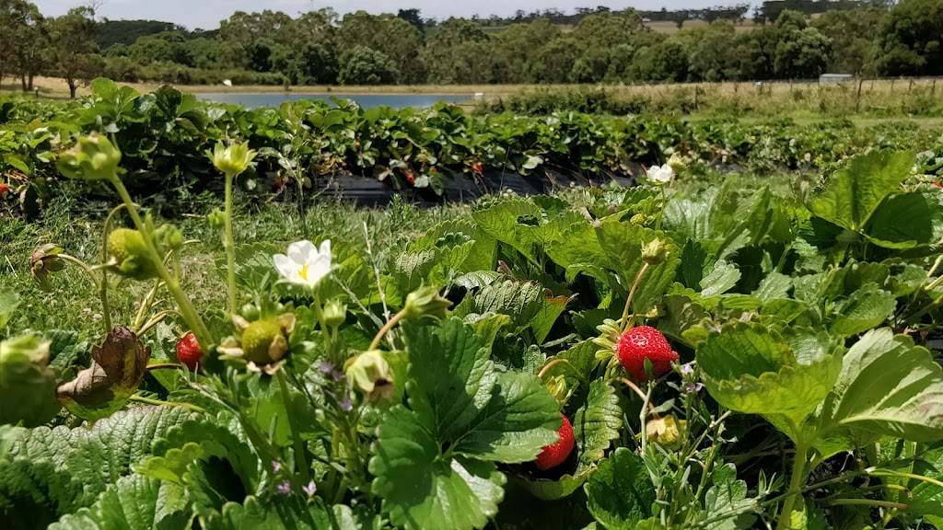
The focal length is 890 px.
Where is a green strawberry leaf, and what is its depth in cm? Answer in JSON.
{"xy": [769, 374], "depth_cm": 34.9}
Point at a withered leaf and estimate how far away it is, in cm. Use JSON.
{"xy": [108, 376], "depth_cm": 40.1}
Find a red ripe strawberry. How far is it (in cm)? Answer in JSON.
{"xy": [644, 350], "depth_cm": 42.7}
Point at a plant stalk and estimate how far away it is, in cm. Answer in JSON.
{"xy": [166, 274], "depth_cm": 32.1}
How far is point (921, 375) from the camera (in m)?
0.36
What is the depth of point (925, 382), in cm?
35.8
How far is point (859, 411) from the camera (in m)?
0.38
